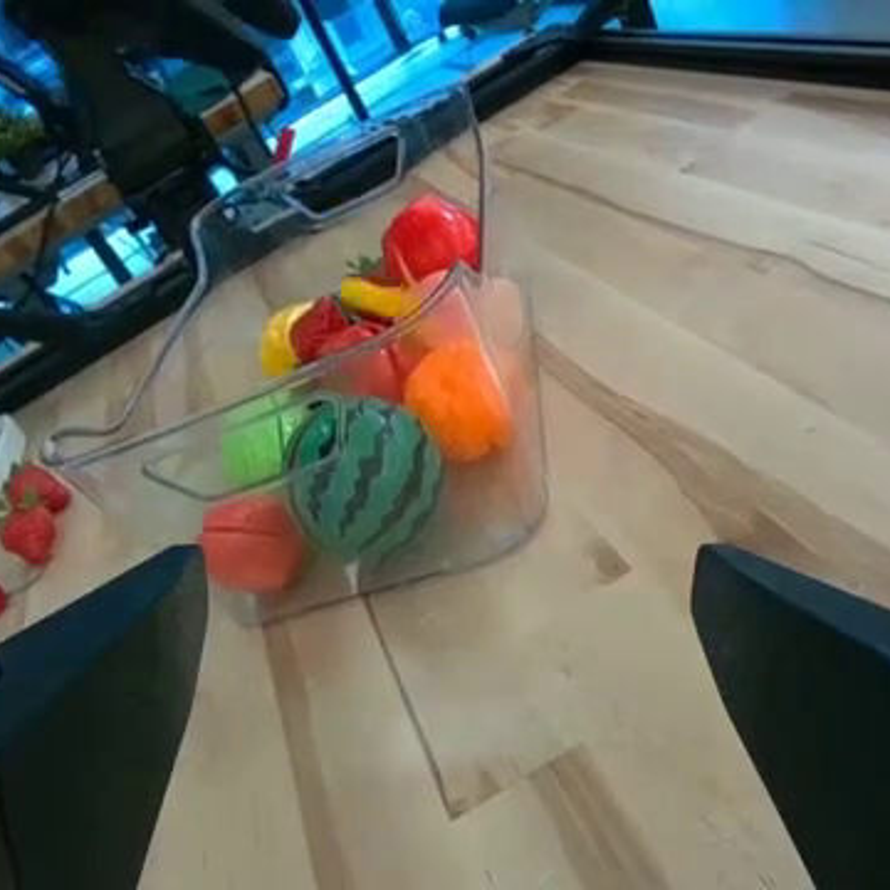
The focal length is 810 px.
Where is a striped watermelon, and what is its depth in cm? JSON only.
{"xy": [364, 498], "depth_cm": 28.8}
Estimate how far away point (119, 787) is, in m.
0.08
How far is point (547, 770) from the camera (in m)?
0.23
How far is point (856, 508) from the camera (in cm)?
24.4
